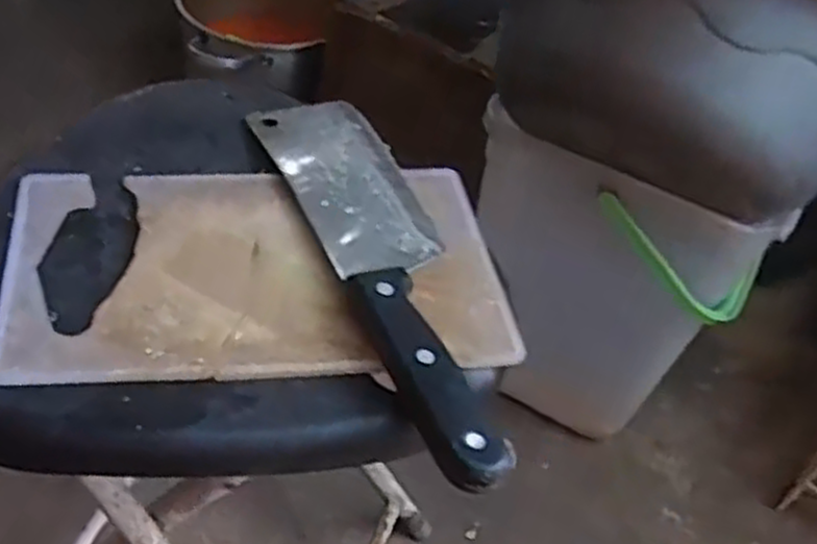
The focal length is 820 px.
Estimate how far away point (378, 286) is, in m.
0.403
